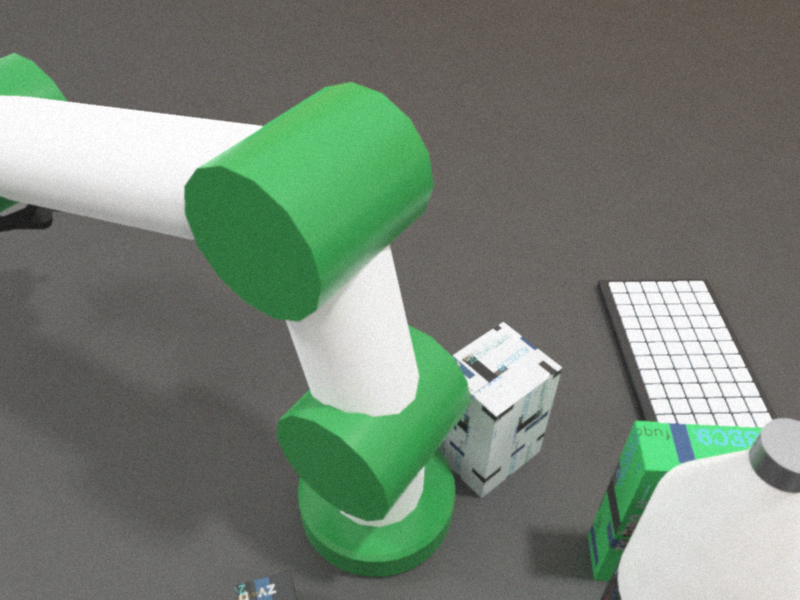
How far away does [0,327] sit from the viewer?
79.1cm

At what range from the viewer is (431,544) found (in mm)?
590

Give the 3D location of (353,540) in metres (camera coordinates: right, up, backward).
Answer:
(-0.038, -0.196, -0.581)

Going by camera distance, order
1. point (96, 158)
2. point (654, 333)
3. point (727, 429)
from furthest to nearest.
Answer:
point (654, 333)
point (727, 429)
point (96, 158)

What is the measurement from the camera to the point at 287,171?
0.375 meters

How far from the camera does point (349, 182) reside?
393 mm

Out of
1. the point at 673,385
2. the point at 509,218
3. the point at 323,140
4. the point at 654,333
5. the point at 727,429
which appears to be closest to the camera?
the point at 323,140

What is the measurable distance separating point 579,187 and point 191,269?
0.534 metres

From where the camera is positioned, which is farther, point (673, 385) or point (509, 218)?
point (509, 218)

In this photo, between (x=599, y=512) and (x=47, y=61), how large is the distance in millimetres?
1175

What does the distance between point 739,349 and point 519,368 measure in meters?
0.313

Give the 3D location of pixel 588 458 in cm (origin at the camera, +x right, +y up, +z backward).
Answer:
(18.0, -15.1, -68.1)

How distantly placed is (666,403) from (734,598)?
0.377m

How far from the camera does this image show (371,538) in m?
0.582

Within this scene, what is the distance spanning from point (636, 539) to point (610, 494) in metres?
0.155

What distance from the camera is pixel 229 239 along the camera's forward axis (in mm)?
412

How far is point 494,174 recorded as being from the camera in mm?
1017

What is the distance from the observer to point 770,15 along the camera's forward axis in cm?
142.8

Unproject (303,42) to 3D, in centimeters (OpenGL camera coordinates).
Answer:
(-17.7, 47.2, -131.0)

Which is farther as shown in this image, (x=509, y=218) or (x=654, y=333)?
(x=509, y=218)

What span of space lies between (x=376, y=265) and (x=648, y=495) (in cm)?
25.3

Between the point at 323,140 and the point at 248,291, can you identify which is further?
the point at 248,291

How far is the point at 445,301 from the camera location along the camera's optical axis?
0.831 m
